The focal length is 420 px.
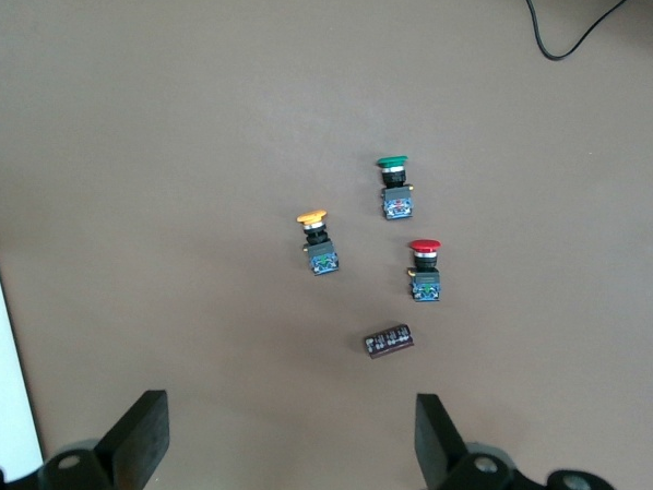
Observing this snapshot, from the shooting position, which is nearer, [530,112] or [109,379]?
[530,112]

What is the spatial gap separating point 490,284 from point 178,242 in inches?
16.92

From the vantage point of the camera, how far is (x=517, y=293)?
57.9 cm

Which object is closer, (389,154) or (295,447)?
(389,154)

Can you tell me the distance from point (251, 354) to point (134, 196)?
268 mm

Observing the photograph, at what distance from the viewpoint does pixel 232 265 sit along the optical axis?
57.6cm

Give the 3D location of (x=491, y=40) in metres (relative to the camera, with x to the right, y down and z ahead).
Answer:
(0.211, -0.260, 0.538)

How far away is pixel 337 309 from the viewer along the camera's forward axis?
583 millimetres

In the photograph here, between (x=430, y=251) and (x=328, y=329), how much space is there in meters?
0.17

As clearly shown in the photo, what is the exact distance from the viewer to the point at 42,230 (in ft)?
1.88

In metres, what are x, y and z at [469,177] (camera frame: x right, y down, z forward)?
(0.189, -0.090, 0.560)

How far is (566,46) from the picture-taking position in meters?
0.54

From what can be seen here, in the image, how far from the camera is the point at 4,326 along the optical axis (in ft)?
1.89

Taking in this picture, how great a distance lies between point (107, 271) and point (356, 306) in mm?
347

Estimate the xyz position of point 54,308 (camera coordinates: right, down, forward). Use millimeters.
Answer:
(-383, 89, 585)

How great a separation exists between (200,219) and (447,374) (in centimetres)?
40.5

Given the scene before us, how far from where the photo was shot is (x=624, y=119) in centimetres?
54.9

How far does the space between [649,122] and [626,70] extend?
74 mm

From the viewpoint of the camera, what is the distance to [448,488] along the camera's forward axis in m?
0.10

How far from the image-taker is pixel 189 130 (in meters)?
0.55
